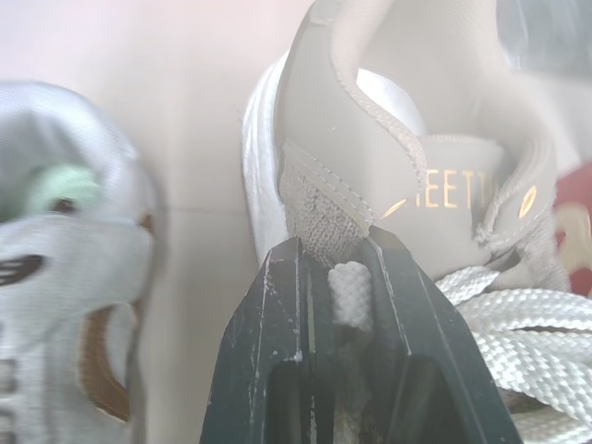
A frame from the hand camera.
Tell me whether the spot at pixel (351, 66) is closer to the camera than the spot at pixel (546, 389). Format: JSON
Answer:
{"estimate": false}
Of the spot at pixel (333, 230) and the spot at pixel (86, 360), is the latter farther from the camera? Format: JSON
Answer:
{"estimate": true}
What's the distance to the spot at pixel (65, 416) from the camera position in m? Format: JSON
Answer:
{"estimate_m": 0.097}
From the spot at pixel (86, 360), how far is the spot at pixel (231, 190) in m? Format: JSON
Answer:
{"estimate_m": 0.080}
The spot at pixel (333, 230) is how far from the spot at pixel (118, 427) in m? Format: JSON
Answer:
{"estimate_m": 0.089}
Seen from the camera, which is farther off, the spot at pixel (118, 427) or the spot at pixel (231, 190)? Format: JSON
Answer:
{"estimate": "spot at pixel (231, 190)"}
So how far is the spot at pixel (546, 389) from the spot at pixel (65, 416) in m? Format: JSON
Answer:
{"estimate_m": 0.118}
